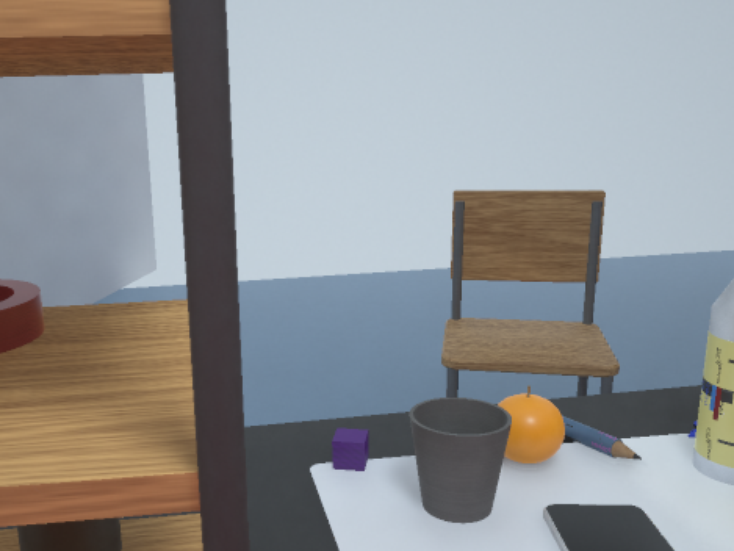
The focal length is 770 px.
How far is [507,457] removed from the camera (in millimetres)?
684

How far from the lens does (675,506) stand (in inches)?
24.46

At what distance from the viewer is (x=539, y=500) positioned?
625 mm

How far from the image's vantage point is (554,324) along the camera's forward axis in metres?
2.352

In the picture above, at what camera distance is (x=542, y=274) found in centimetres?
235.4

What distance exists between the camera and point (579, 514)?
0.589 metres

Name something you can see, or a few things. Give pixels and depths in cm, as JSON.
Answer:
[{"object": "block", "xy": [349, 450], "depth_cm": 66.3}, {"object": "cup", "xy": [459, 459], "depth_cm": 56.6}]

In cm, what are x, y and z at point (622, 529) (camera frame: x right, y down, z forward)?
(18.2, 18.4, 56.9)

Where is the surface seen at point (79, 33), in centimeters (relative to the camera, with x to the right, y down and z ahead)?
(-8.9, -7.4, 23.3)

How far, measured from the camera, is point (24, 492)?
0.849 feet

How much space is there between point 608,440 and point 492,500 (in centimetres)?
16.0

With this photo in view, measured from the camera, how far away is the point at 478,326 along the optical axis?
233.3 centimetres
